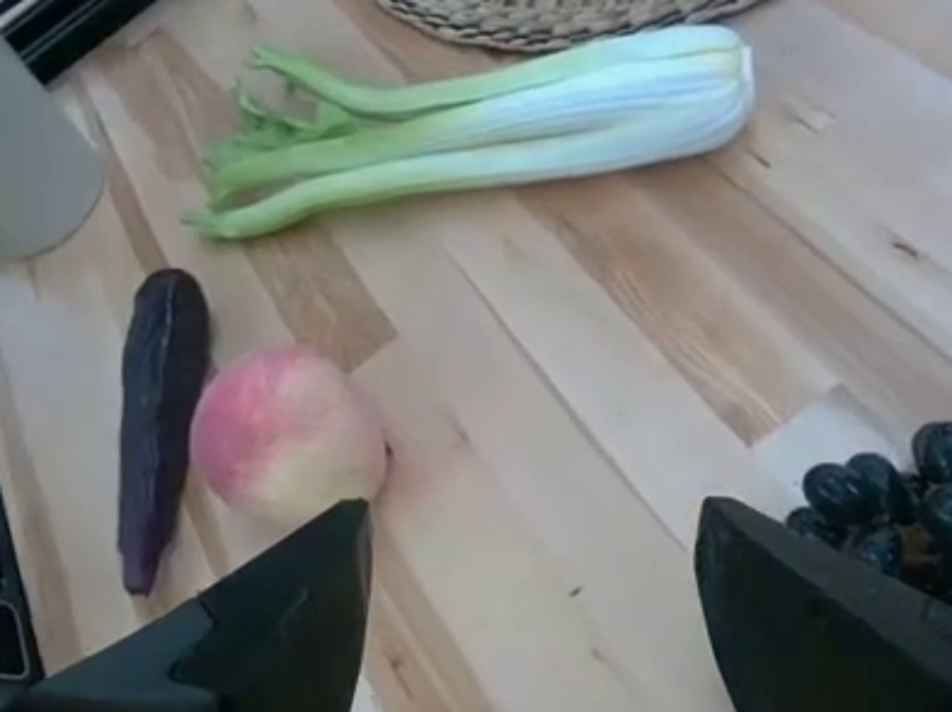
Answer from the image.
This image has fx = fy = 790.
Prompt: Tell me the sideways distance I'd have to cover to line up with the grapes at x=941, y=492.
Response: 12.8 cm right.

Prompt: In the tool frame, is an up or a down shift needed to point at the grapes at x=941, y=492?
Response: Down.

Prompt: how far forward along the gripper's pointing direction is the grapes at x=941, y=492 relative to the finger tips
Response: 10.9 cm.

